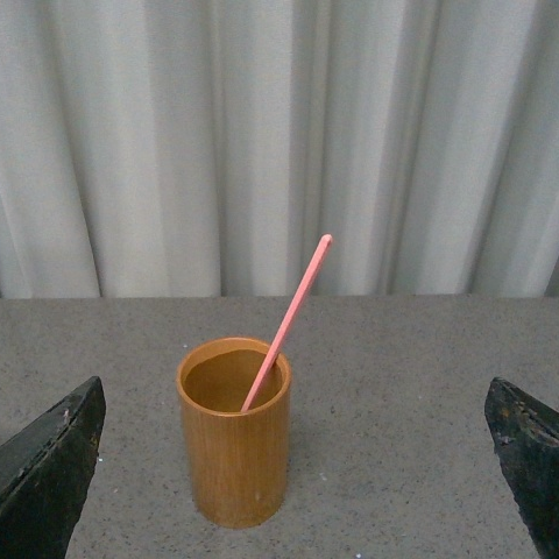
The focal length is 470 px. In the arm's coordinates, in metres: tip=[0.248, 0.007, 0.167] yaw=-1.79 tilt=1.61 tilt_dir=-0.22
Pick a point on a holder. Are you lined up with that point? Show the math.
Holder: pixel (234, 432)
Going straight down, the gripper lands: below the image
Error right in the image ≈ -0.021 m
Error up in the image ≈ 0.147 m
Image right, in the arm's axes = (cos(yaw), sin(yaw)) = (cos(-1.79), sin(-1.79)) = (-0.217, -0.976)
Image up, in the arm's axes = (-sin(yaw), cos(yaw)) = (0.976, -0.217)
Move = error right × image right + error up × image up = -0.021 × (-0.217, -0.976) + 0.147 × (0.976, -0.217) = (0.148, -0.011) m
Target = tip + move = (0.248, 0.007) + (0.148, -0.011) = (0.396, -0.004) m
Distance to move = √(0.148² + (-0.011)²) = 0.148 m
Lined up (within 0.02 m)? 0.148 ≥ 0.02, so no
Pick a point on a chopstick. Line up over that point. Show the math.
Chopstick: pixel (285, 325)
Going straight down, the gripper lands: below the image
Error right in the image ≈ 0.016 m
Error up in the image ≈ 0.201 m
Image right, in the arm's axes = (cos(yaw), sin(yaw)) = (cos(-1.79), sin(-1.79)) = (-0.217, -0.976)
Image up, in the arm's axes = (-sin(yaw), cos(yaw)) = (0.976, -0.217)
Move = error right × image right + error up × image up = 0.016 × (-0.217, -0.976) + 0.201 × (0.976, -0.217) = (0.193, -0.059) m
Target = tip + move = (0.248, 0.007) + (0.193, -0.059) = (0.441, -0.052) m
Distance to move = √(0.193² + (-0.059)²) = 0.202 m
Lined up already (within 0.02 m)? 0.202 ≥ 0.02, so no
